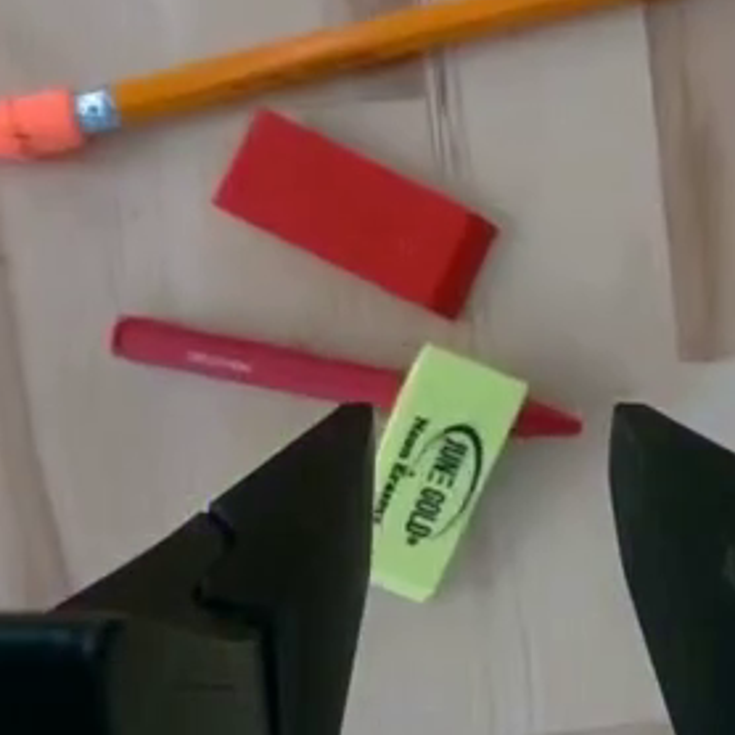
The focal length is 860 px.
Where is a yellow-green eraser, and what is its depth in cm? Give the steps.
Pixel: (442, 508)
Endpoints: (380, 586), (477, 362)
Apparent size = √((477 − 380)² + (586 − 362)²) = 244 px
Actual size ≈ 4.5 cm
Depth = focal length × actual size / apparent size = 860 × 4.5 / 244 = 15.9 cm
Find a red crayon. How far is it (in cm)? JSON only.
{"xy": [239, 363], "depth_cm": 16.0}
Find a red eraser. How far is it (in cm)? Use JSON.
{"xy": [352, 212], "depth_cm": 15.8}
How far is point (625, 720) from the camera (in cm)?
16.9
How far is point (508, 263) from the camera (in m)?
0.166
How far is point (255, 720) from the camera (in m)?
0.053
